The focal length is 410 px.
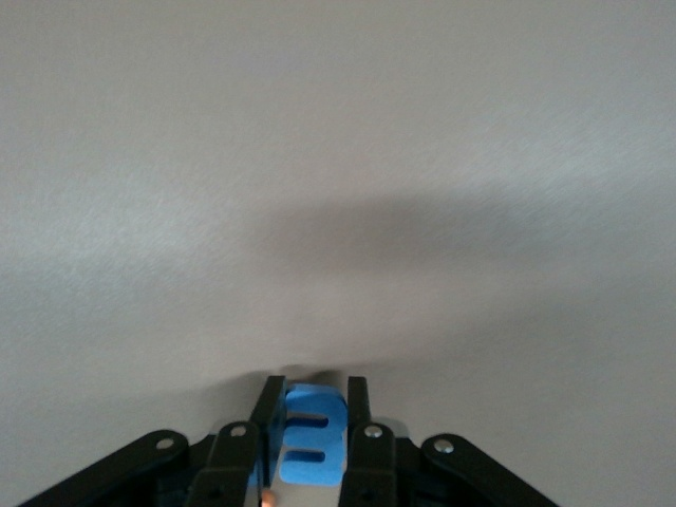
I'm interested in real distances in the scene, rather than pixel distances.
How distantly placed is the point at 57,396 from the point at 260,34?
163 millimetres

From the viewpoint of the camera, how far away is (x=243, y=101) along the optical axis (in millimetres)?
158

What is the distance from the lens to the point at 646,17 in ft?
0.542

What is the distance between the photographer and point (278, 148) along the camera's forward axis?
0.160m

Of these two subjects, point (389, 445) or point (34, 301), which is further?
point (34, 301)

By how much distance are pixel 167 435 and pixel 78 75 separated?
0.443ft

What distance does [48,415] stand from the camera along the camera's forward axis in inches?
6.37

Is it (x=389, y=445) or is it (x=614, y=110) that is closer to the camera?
(x=389, y=445)

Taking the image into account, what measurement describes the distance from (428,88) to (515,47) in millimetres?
40

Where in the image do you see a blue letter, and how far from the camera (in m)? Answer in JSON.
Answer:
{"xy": [311, 435], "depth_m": 0.153}

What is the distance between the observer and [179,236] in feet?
0.525

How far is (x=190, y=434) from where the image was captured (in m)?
0.166

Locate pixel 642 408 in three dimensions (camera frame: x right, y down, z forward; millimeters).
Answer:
(132, 66, 177)

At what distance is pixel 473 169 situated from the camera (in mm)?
165

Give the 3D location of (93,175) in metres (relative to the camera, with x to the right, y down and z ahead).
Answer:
(-0.095, -0.032, 0.156)

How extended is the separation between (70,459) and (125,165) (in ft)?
0.394

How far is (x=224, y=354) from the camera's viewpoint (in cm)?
16.4
